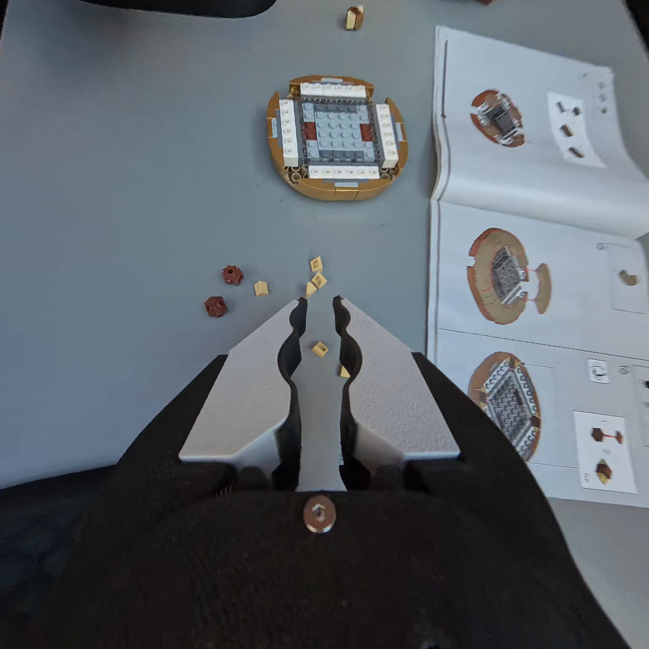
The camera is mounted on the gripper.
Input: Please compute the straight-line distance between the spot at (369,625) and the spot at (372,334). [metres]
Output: 0.078 metres
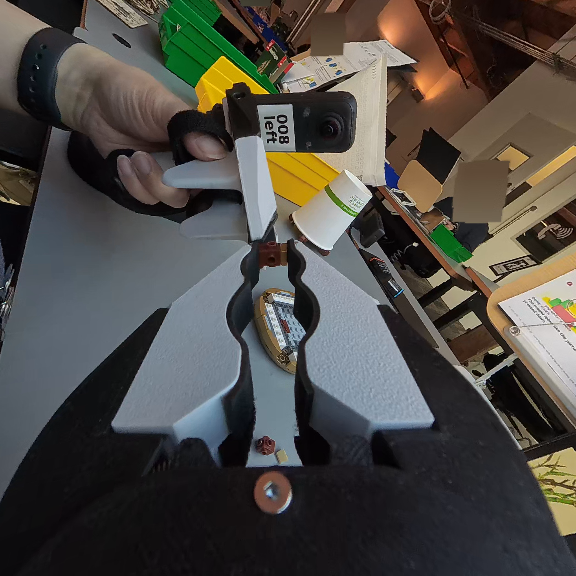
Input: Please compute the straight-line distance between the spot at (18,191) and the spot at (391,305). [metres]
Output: 1.131 metres
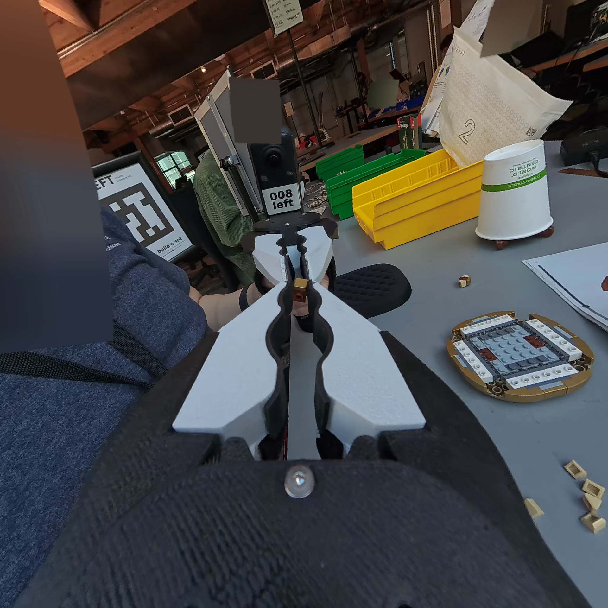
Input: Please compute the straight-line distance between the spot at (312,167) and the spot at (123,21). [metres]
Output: 4.300 metres
